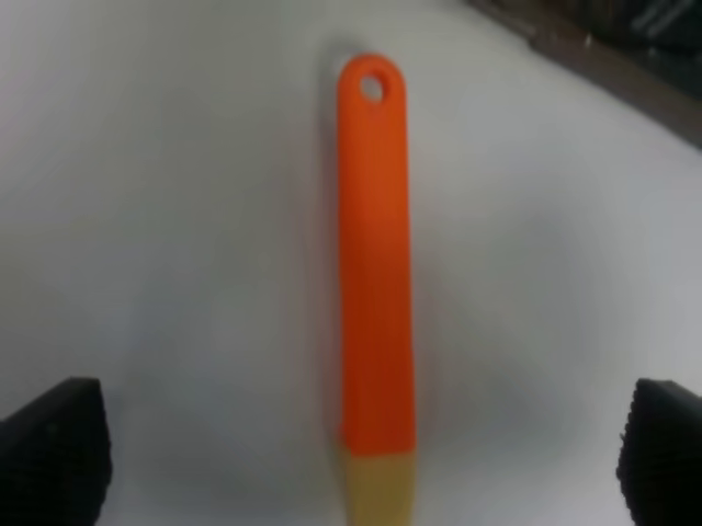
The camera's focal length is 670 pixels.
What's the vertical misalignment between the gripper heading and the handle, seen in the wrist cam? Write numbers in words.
Two centimetres up.

